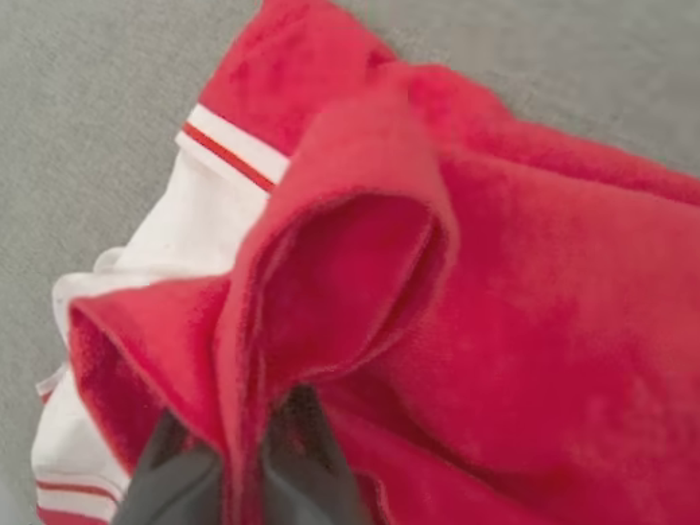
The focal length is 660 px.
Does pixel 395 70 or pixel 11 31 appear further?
pixel 11 31

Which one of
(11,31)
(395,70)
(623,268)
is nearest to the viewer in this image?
(623,268)

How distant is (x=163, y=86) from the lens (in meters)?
0.25

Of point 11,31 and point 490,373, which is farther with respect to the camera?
point 11,31

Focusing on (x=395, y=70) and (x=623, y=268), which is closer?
(x=623, y=268)

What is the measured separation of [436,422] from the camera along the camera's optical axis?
5.80 inches

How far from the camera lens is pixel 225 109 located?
8.23 inches

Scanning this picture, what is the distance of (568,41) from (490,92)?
0.02 meters

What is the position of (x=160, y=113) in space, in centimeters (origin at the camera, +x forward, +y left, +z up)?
(25.0, 7.3, 5.8)

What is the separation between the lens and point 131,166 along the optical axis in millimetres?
252

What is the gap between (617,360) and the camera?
0.471ft

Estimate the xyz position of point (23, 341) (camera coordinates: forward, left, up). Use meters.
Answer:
(0.260, 0.136, -0.033)

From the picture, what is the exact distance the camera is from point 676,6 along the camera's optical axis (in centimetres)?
18.9

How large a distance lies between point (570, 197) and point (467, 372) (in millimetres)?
44

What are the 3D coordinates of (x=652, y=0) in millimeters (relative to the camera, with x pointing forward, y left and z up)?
(192, -80, 70)

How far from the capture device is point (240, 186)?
200 mm

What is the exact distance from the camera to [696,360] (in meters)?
0.14

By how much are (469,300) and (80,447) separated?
0.13 meters

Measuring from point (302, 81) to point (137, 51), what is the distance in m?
0.10

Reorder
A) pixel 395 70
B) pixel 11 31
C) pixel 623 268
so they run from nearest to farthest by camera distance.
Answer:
pixel 623 268, pixel 395 70, pixel 11 31

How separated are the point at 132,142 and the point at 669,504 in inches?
8.20

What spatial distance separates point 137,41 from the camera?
265 mm

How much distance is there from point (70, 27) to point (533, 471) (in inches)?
10.44
